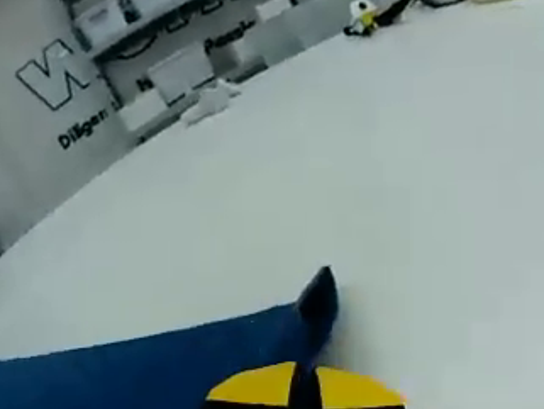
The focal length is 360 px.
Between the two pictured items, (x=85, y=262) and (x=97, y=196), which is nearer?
(x=85, y=262)

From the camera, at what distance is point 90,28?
171.0cm

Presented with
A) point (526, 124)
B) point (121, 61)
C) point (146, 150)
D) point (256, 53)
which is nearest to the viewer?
point (526, 124)

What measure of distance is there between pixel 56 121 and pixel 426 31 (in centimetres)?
255.7

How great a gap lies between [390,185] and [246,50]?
198.0 centimetres

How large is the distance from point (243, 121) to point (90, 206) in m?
0.38

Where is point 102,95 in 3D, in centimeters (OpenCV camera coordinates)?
(-125.1, -78.5, 234.2)

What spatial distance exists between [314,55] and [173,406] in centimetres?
89.6

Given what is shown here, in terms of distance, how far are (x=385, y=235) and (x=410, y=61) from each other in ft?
1.20

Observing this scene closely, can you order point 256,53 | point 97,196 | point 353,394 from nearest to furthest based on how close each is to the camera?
1. point 353,394
2. point 97,196
3. point 256,53

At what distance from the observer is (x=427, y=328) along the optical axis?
136mm

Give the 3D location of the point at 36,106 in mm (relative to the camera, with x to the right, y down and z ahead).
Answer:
(-1765, -719, 2185)

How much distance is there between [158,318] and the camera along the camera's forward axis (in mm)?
241

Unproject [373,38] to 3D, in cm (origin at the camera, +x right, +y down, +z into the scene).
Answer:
(22.9, -38.4, 74.2)

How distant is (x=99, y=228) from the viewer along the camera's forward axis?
51.5 cm

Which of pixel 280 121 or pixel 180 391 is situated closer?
pixel 180 391

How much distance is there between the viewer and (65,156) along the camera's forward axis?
7.788 feet

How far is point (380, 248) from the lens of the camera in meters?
0.19

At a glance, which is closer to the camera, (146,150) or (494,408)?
(494,408)

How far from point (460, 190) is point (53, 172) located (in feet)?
9.25

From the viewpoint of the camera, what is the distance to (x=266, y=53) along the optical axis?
75.41 inches

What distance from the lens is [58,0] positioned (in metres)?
1.99

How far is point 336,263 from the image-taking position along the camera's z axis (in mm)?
200
